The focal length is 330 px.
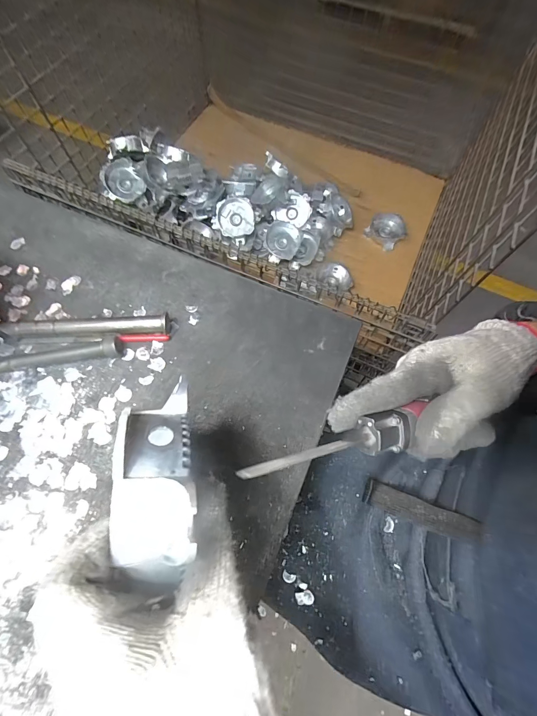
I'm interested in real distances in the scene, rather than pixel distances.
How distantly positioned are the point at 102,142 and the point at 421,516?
4.777ft

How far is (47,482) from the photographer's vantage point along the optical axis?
32.8 centimetres

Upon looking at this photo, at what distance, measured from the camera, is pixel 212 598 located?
167mm

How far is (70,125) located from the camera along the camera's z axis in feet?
3.40

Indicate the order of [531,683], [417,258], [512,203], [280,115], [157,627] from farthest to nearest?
1. [280,115]
2. [417,258]
3. [512,203]
4. [531,683]
5. [157,627]

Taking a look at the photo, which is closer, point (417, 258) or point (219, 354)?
point (219, 354)

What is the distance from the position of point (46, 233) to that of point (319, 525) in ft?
1.70

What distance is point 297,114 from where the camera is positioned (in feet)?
5.00

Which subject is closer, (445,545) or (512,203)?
(445,545)

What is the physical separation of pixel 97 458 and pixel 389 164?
1475 millimetres

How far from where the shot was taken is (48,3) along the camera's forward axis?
0.85 m

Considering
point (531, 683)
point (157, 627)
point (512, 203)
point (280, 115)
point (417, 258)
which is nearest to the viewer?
point (157, 627)

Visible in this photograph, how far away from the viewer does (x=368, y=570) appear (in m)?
0.32

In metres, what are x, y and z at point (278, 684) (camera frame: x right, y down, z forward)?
(0.027, 0.891, 0.888)

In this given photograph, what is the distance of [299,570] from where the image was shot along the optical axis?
365 mm

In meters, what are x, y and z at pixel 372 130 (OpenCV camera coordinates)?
(0.441, -0.964, 1.382)

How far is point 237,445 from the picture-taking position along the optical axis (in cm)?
34.4

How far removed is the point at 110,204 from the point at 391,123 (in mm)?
1163

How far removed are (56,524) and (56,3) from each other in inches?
50.67

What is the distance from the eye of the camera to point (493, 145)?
0.85m

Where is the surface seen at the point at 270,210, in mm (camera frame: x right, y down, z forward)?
(8, -537, 1184)

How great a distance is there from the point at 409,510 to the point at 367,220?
1.24m
